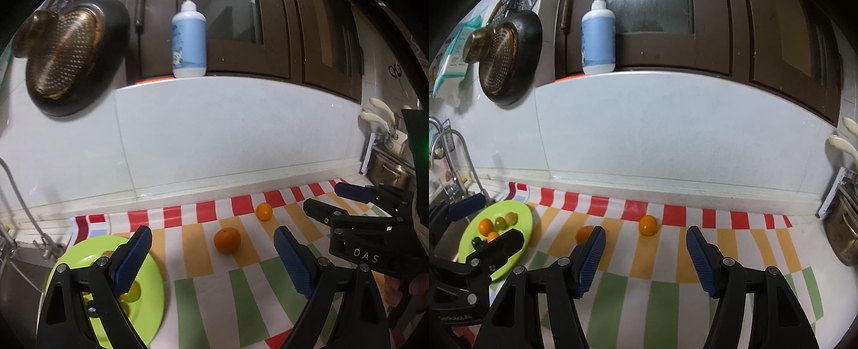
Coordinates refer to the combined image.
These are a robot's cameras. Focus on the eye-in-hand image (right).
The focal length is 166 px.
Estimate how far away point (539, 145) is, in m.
0.296
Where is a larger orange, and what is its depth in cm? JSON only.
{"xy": [584, 233], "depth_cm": 23.1}
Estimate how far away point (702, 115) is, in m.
0.232
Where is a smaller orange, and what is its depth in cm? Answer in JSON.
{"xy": [648, 225], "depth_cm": 25.9}
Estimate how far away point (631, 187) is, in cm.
31.2
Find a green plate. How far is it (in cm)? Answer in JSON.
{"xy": [523, 215], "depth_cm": 26.8}
